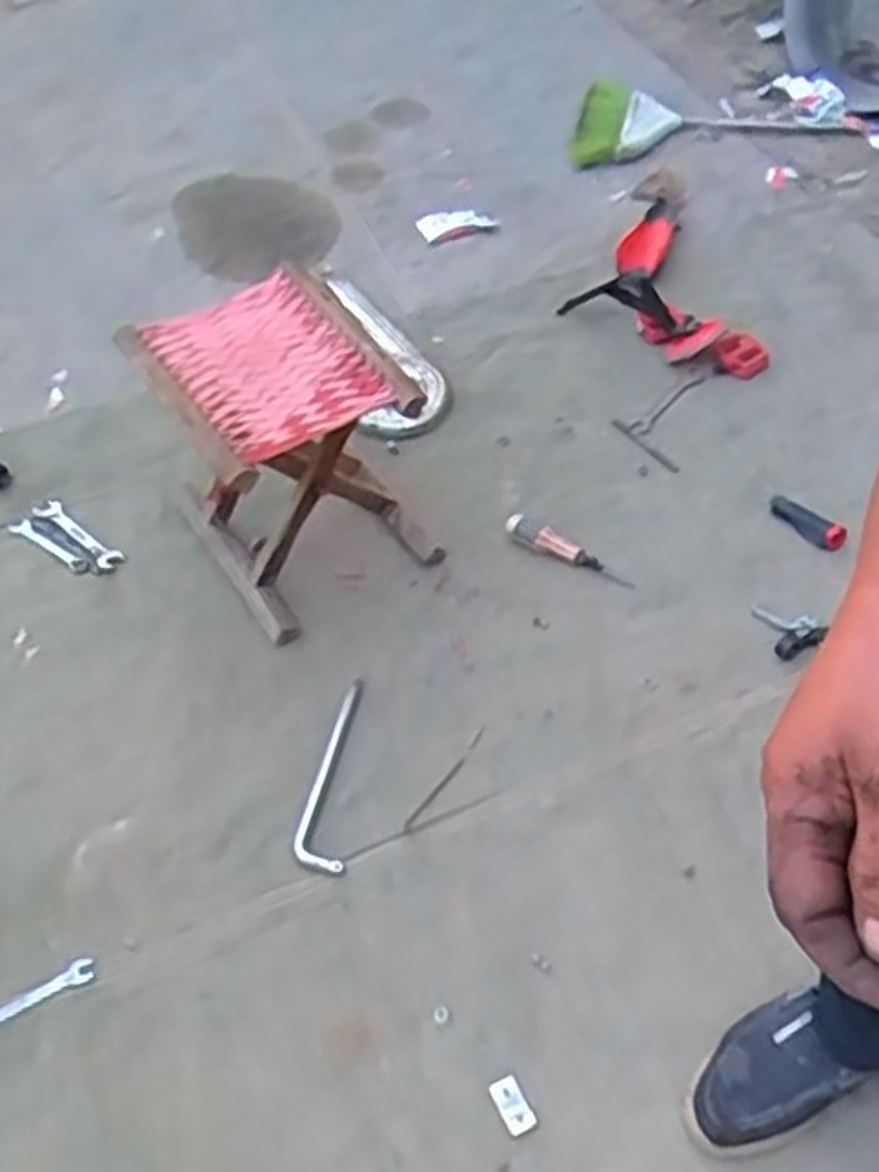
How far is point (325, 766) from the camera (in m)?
1.236
